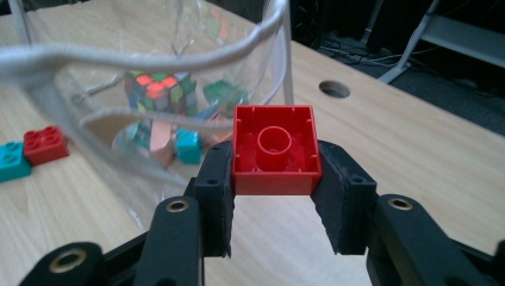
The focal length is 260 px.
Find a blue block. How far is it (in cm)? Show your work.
Location: (14, 165)
Endpoints: (16, 142), (16, 178)
Size in the image = 178 - 142 = 36 px
Real size ≈ 3.4 cm
Distance from the camera = focal length · real size / size in the image = 260 · 3.4 / 36 = 24.6 cm
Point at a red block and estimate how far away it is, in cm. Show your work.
Location: (44, 141)
Endpoints: (40, 129), (48, 161)
Size in the image = √((48 - 40)² + (161 - 129)²) = 33 px
Real size ≈ 3.5 cm
Distance from the camera = focal length · real size / size in the image = 260 · 3.5 / 33 = 27.6 cm
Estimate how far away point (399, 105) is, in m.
0.390
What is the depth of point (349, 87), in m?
0.412
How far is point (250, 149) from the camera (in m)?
0.105
